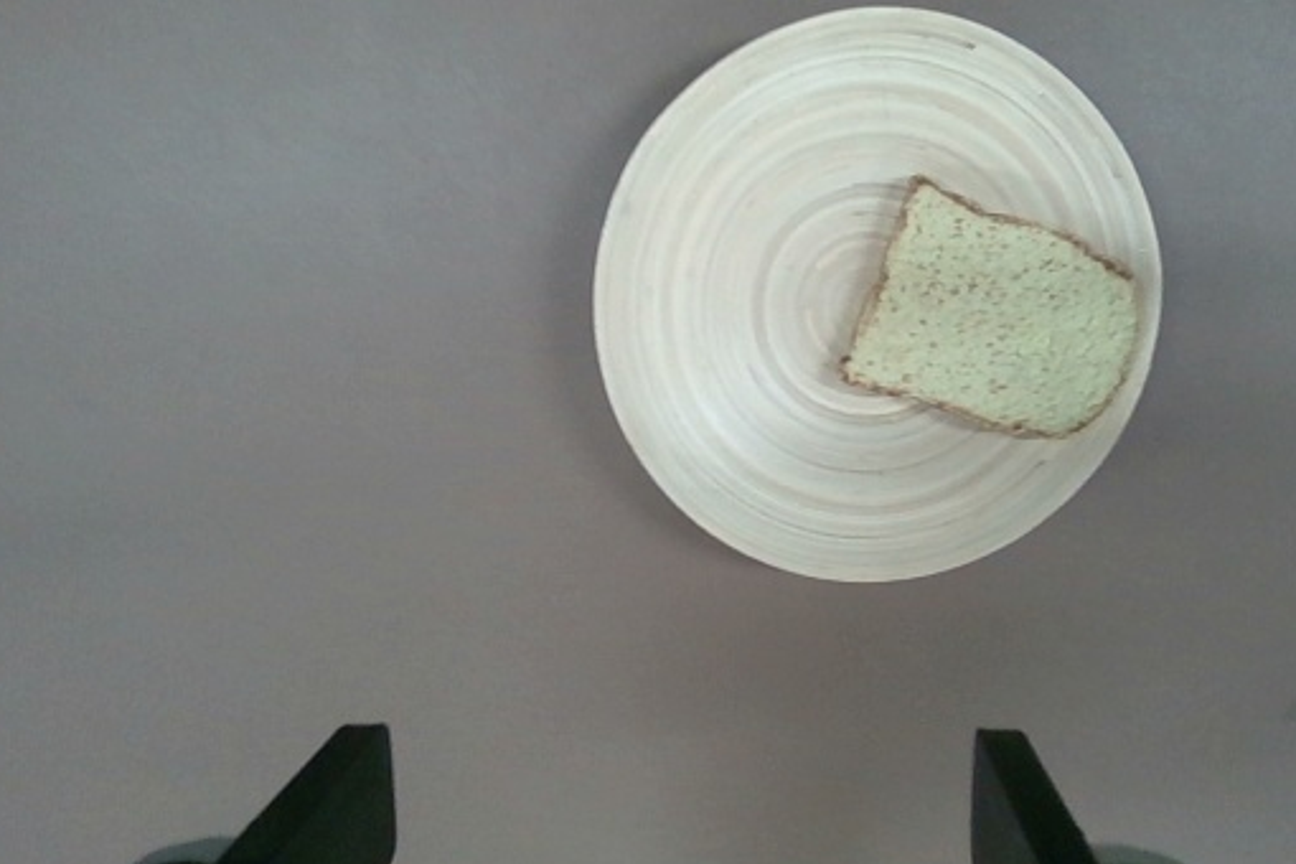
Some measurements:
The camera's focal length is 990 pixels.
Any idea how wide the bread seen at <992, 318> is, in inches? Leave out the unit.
6
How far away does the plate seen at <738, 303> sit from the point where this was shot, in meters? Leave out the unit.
0.54
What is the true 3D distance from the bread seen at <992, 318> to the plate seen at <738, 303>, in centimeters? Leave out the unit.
14
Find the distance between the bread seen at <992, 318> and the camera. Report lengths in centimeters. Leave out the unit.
53
